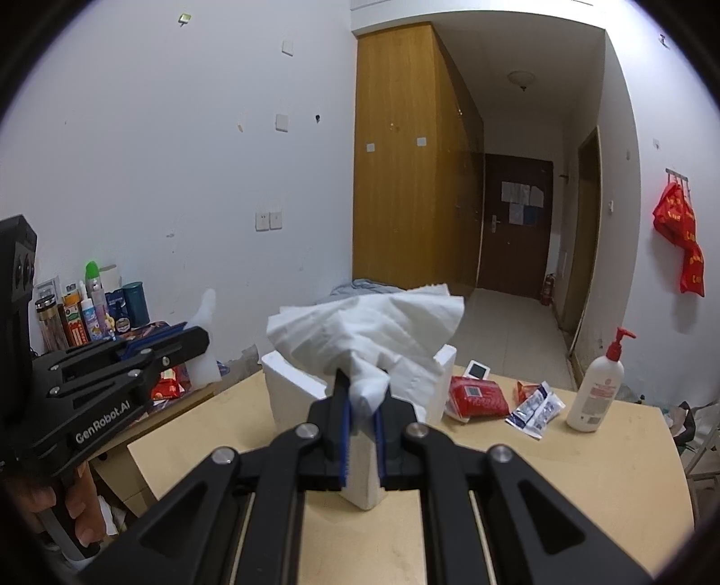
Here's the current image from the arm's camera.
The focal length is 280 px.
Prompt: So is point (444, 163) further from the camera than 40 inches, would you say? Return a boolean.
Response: true

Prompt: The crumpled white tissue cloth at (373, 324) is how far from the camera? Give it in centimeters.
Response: about 12.9 centimeters

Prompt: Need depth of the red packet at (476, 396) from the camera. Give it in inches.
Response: about 15.8 inches

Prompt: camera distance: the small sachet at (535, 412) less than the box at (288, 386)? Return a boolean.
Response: false

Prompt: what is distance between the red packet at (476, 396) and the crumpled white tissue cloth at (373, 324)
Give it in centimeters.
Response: about 35.6 centimeters

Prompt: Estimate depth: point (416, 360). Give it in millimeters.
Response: about 121 millimeters

